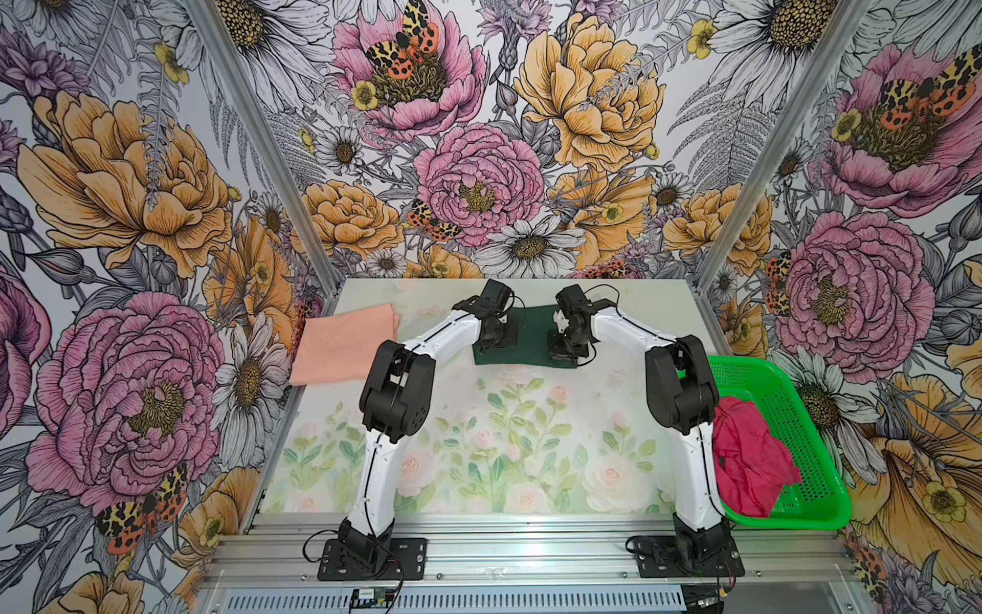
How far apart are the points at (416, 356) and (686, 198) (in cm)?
86.7
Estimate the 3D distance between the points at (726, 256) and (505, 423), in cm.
81.9
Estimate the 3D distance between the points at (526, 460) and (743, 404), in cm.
54.5
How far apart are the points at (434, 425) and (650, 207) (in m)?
0.814
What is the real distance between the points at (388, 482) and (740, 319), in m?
1.009
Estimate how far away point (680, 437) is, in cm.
60.6
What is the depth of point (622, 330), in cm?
69.4
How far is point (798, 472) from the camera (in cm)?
83.2
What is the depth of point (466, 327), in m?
0.711
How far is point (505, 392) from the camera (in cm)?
99.2
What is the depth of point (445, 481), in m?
0.854
